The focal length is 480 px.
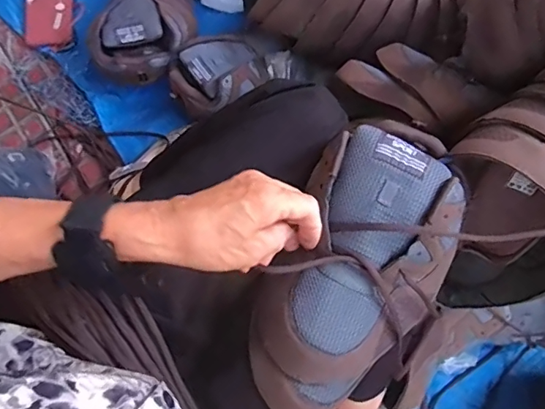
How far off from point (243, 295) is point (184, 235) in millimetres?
143

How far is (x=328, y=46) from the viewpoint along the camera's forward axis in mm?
669

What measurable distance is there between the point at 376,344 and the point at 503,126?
208 millimetres

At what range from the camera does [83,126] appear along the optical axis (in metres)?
0.81

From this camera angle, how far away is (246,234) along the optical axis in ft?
1.01

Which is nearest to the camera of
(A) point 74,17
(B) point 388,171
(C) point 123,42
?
(B) point 388,171

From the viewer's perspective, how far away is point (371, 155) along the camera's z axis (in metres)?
0.36

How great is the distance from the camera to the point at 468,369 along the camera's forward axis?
0.69 meters

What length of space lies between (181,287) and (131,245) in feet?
0.43

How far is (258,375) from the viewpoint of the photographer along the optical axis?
372 mm

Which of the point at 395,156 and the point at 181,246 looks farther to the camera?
the point at 395,156

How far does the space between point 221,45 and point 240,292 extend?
43.8 cm

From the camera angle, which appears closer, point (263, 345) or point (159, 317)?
point (263, 345)

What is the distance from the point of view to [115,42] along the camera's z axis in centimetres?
72.4

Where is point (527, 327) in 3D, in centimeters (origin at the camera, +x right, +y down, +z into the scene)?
(33.7, 16.1, 61.2)

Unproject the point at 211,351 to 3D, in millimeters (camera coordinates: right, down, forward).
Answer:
(-51, 125, 423)

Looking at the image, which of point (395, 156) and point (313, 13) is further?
point (313, 13)

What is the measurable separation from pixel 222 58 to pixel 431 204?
0.46 metres

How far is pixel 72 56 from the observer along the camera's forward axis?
32.38 inches

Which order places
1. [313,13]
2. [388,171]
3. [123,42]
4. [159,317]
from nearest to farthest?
[388,171] → [159,317] → [313,13] → [123,42]

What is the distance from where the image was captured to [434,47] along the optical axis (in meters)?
0.60

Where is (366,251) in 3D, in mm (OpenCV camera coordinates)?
(72, 35, 361)

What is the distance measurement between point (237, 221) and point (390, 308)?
14.7 cm
